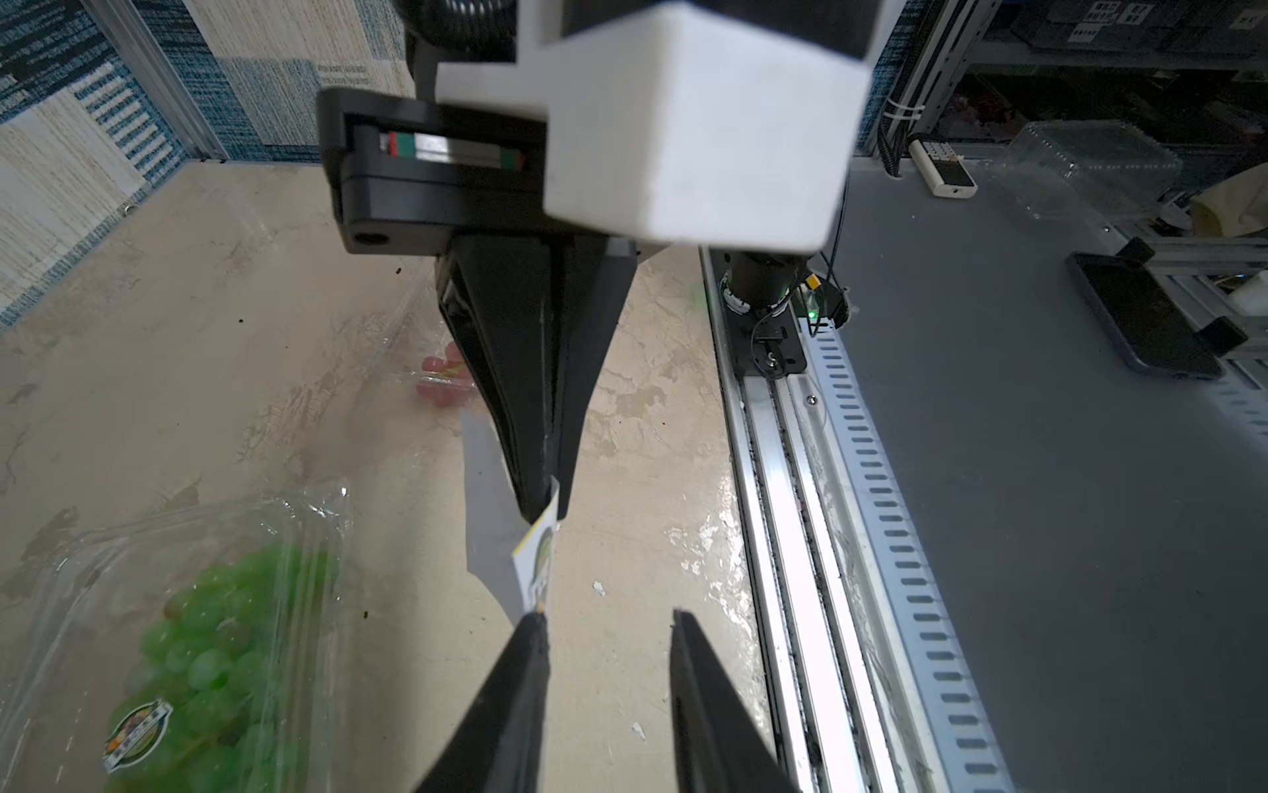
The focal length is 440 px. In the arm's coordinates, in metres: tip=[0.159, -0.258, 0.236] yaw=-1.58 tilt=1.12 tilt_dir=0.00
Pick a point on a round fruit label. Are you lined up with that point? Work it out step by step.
Round fruit label: at (139, 733)
Spot straight below the gripper: (619, 709)
Gap right in the picture: about -0.209 m
Gap up in the picture: about -0.014 m
Picture right, in the arm's axes = (cos(yaw), sin(yaw)) = (cos(-1.58), sin(-1.58)) = (-0.009, -1.000)
Picture up, in the arm's axes = (-sin(yaw), cos(yaw)) = (1.000, -0.009)
Move = gap right * picture right + gap up * picture up = -0.209 * (-0.009, -1.000) + (-0.014) * (1.000, -0.009) = (-0.012, 0.209) m
New position = tip + move = (0.159, -0.258) + (-0.012, 0.209) = (0.147, -0.049) m
Length of the move = sqrt((-0.012)^2 + 0.209^2) = 0.209 m
Lined up (within 0.02 m)? 0.209 >= 0.02, so no
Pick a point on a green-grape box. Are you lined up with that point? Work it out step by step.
Green-grape box: at (178, 686)
Spot straight below the gripper: (619, 709)
Gap right in the picture: about -0.230 m
Gap up in the picture: about 0.006 m
Picture right, in the arm's axes = (cos(yaw), sin(yaw)) = (cos(-1.58), sin(-1.58)) = (-0.009, -1.000)
Picture up, in the arm's axes = (-sin(yaw), cos(yaw)) = (1.000, -0.009)
Move = gap right * picture right + gap up * picture up = -0.230 * (-0.009, -1.000) + 0.006 * (1.000, -0.009) = (0.008, 0.230) m
New position = tip + move = (0.159, -0.258) + (0.008, 0.230) = (0.167, -0.028) m
Length of the move = sqrt(0.008^2 + 0.230^2) = 0.230 m
Lined up (within 0.02 m)? 0.230 >= 0.02, so no
